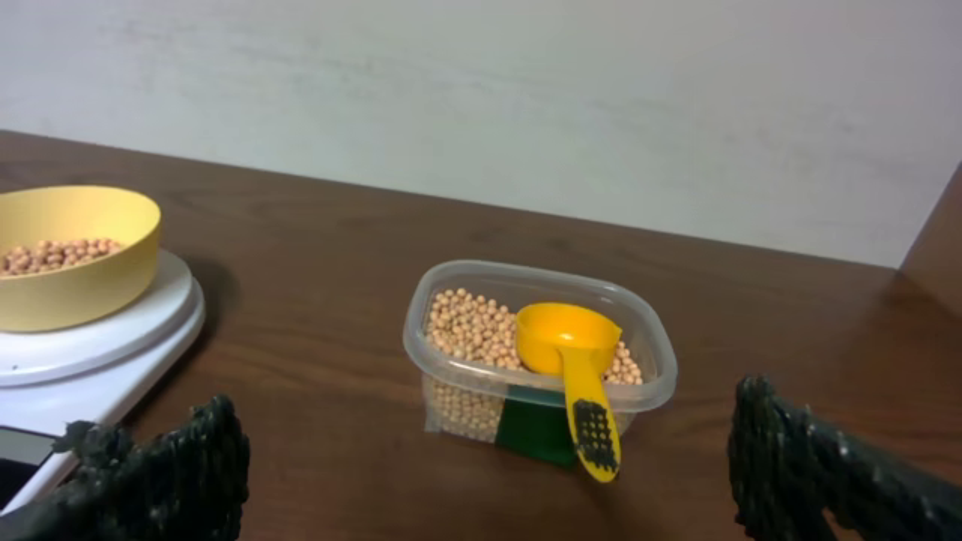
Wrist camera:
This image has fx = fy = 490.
Distance from the jaw tips to the scale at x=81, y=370 along the approach axis?
approx. 14.6 centimeters
How far do the arm's fingertips sit from the bowl at x=57, y=299?
approx. 27.9 centimeters
how far left-right is the scale relative to the hand
left by 21.9 centimeters
